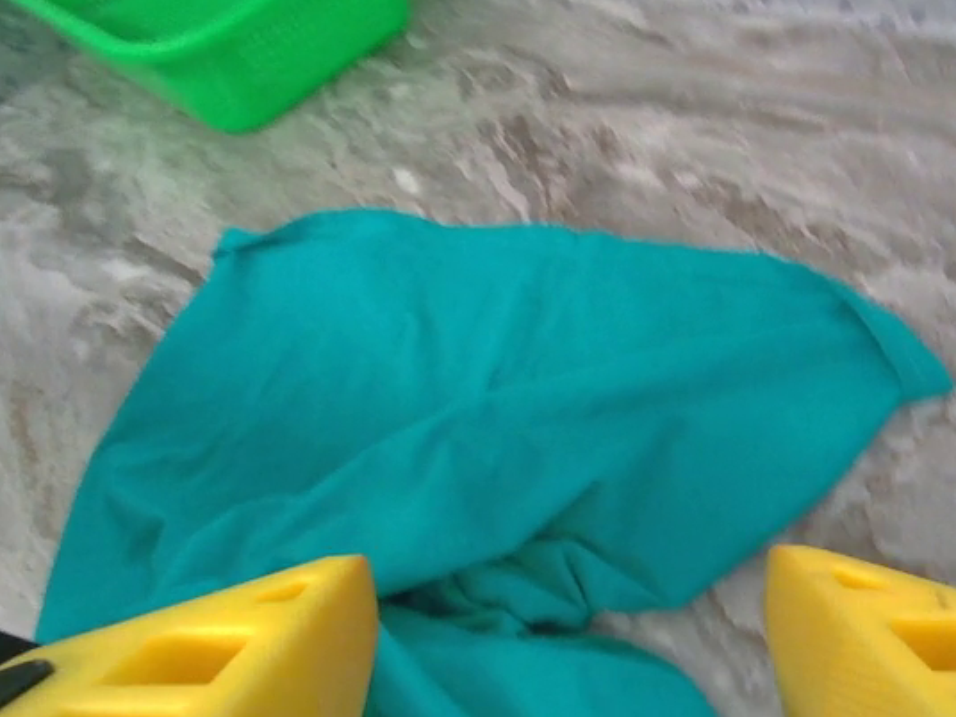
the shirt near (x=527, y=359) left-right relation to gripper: left
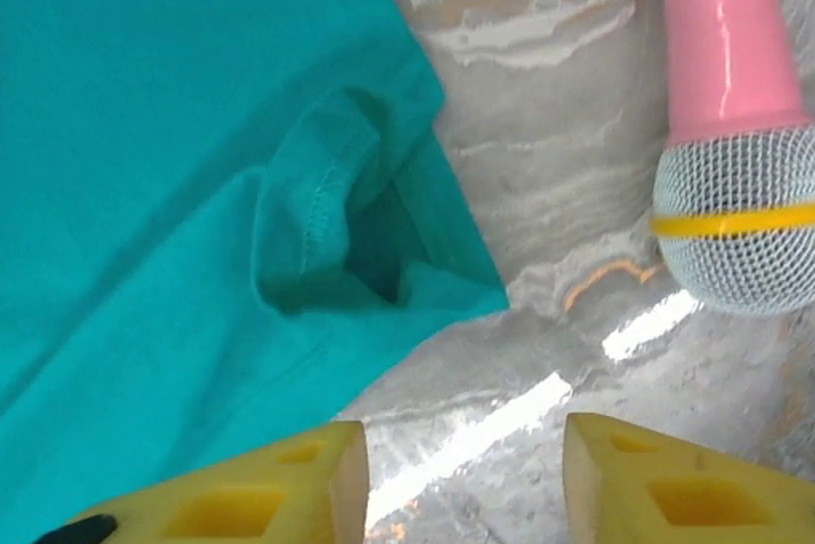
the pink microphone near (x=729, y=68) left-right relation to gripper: right
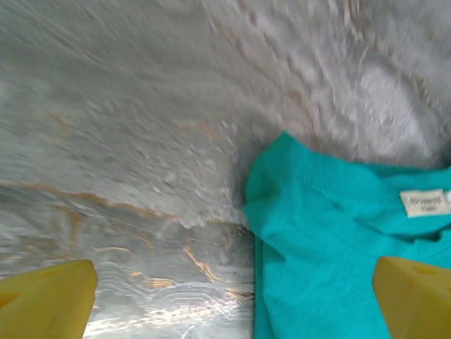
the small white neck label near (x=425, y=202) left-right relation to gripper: right
